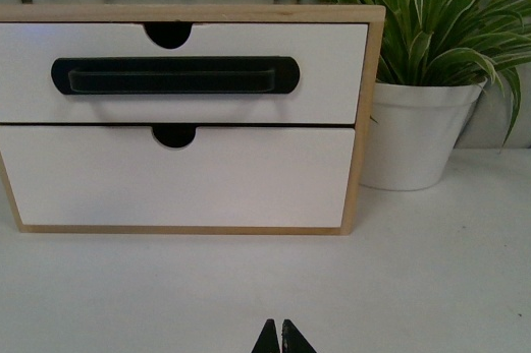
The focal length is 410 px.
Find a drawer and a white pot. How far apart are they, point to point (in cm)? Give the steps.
Drawer: pixel (245, 176), depth ≈ 38.3 cm
White pot: pixel (419, 121), depth ≈ 46.0 cm
Difference in the image plane ≈ 21.4 cm
Depth difference = 46.0 - 38.3 = 7.7 cm
Distance = sqrt(difference in the image plane^2 + depth difference^2) = sqrt(21.4^2 + 7.7^2) = 22.7 cm
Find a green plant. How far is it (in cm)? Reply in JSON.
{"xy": [448, 37], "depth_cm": 43.3}
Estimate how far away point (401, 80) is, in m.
0.490
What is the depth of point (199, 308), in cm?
32.9
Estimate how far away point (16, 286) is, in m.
0.353
